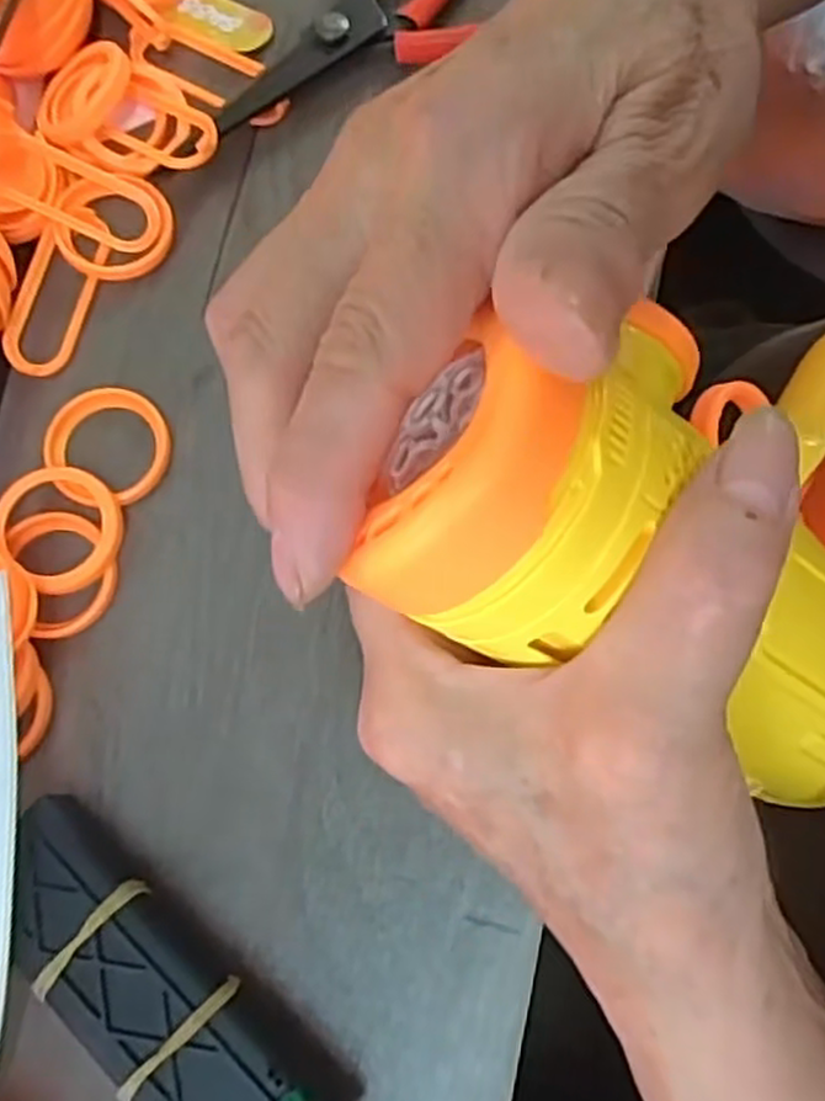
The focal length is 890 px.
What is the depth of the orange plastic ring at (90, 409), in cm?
25.6
